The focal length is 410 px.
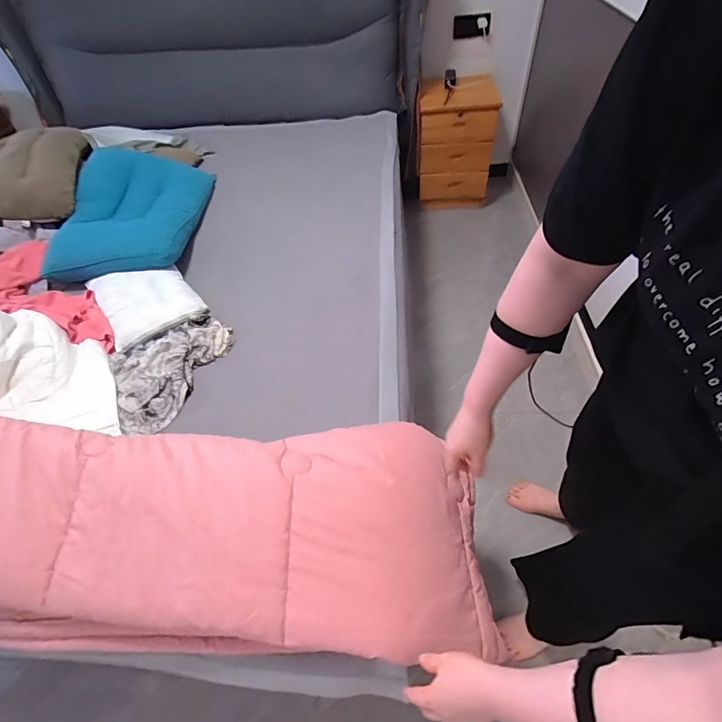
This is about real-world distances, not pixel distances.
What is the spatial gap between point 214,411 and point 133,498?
1.162 ft

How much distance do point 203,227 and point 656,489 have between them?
147.3 centimetres

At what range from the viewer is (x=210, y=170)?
5.621ft

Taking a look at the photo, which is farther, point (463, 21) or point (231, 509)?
point (463, 21)

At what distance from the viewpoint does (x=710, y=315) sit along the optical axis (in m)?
0.25

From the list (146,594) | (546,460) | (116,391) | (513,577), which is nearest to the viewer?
(146,594)

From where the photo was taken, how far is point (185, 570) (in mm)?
644

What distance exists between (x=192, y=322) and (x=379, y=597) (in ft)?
2.85

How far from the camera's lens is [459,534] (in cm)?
76.5

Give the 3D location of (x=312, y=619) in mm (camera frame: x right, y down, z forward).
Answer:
(-73, 390, 615)

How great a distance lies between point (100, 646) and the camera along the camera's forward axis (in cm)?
67.6

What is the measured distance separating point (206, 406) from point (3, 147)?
127.8 cm

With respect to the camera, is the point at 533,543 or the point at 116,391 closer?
the point at 116,391

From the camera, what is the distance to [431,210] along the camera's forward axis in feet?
7.57

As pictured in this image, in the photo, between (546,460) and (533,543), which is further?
(546,460)

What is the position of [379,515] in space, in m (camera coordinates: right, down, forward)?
(0.031, 0.260, 0.689)

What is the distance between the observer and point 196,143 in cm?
183.6

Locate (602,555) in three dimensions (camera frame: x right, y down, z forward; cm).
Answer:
(41.2, 33.1, 69.6)

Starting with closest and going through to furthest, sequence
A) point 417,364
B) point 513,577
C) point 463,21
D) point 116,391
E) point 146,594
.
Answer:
point 146,594 → point 116,391 → point 513,577 → point 417,364 → point 463,21

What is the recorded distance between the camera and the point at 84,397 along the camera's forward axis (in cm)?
97.8

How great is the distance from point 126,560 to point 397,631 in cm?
44.5

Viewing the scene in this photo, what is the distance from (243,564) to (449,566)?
34.6 centimetres

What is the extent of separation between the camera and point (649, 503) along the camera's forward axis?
1.504 ft
